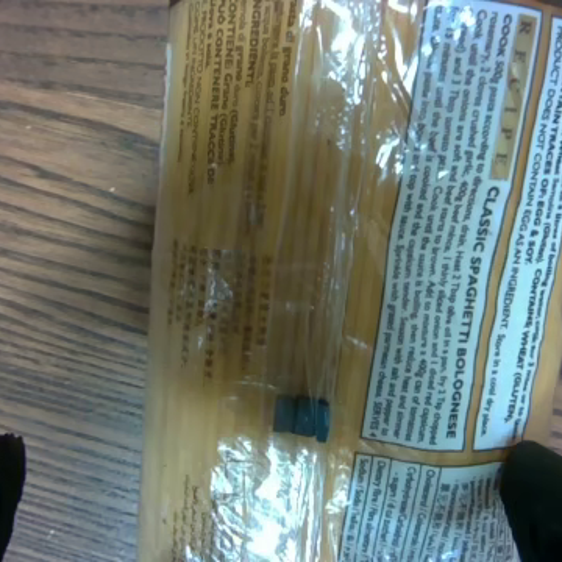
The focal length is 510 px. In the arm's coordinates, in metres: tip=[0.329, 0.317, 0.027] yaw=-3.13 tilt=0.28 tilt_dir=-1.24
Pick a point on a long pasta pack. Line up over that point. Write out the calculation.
Long pasta pack: pixel (383, 125)
Where the gripper would land: (261, 464)
Error right in the image ≈ 0.019 m
Error up in the image ≈ 0.061 m
Image right, in the arm's axes = (cos(yaw), sin(yaw)) = (cos(-3.13), sin(-3.13)) = (-1.000, -0.012)
Image up, in the arm's axes = (-sin(yaw), cos(yaw)) = (0.012, -1.000)
Move = error right × image right + error up × image up = 0.019 × (-1.000, -0.012) + 0.061 × (0.012, -1.000) = (-0.018, -0.061) m
Goal = tip + move = (0.329, 0.317) + (-0.018, -0.061) = (0.311, 0.256) m
Length of the move = √((-0.018)² + (-0.061)²) = 0.064 m
Lined up already (within 0.02 m)? 0.064 ≥ 0.02, so no
